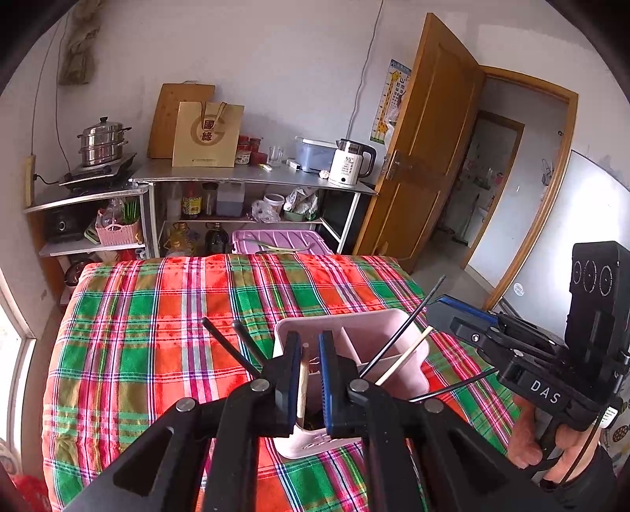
Question: What's the distance from my viewpoint to the pink utensil holder at (374, 343)? I need it in m. Return JSON.
Answer: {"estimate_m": 0.268}

Question: Point (326, 154) is it farther from camera than the paper bag at (207, 134)? Return JSON.
Answer: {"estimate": true}

Question: Give the depth of the open wooden door at (429, 150) relative to the camera. I need it in m. Return JSON.
Answer: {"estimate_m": 1.244}

Question: Estimate depth: the white kettle at (351, 164). I need it in m. Return JSON.
Answer: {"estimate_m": 1.088}

Question: Tell me: point (298, 432) or the plaid-covered table at (158, 335), which is nearer the camera? Return JSON.
Answer: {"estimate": "point (298, 432)"}

Question: depth from camera for point (194, 335)
I need it in m. Return JSON.
Answer: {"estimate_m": 0.321}

